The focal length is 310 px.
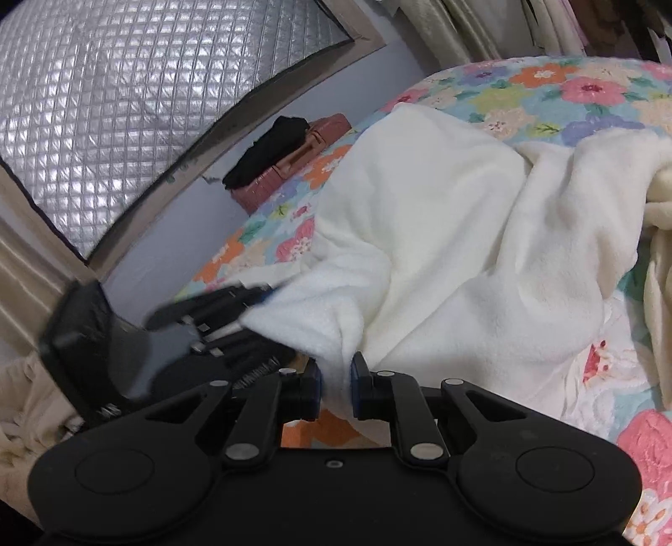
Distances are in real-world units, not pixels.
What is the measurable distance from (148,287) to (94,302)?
1.079 meters

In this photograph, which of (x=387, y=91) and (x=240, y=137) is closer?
(x=240, y=137)

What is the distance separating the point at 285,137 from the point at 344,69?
1.794ft

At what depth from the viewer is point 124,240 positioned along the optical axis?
96.0cm

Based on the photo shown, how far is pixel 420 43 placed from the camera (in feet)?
3.568

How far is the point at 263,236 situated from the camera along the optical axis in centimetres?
66.9

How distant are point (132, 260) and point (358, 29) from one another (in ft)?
4.432

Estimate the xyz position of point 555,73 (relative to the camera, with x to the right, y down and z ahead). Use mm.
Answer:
(484, -478, 418)

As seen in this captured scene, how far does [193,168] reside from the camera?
0.989 metres

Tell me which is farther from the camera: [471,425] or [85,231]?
[85,231]

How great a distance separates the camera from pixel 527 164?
0.238 meters

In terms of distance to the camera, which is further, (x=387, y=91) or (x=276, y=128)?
(x=387, y=91)

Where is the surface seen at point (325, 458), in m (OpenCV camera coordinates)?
(-0.002, 0.034, 0.057)

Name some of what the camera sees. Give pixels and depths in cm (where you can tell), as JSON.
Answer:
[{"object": "window cover", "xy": [126, 97]}, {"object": "dusty-pink suitcase", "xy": [294, 164], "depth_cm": 86.6}, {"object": "black cloth", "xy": [269, 147], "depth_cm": 86.0}]

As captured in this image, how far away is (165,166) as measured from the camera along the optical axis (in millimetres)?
927

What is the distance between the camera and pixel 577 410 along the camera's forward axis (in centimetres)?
14.0

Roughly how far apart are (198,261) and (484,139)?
1.100m

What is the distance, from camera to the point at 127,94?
28.99 inches
